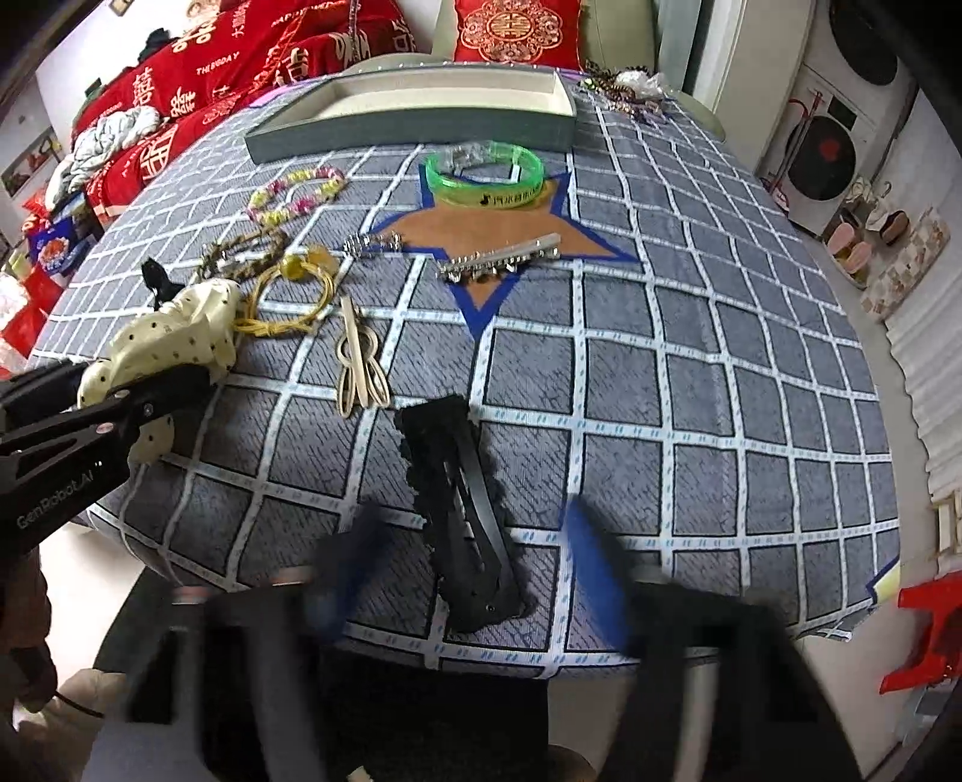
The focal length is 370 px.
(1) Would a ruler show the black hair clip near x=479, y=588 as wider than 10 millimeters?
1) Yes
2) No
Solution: 1
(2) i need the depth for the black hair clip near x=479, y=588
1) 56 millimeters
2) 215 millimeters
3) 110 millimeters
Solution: 3
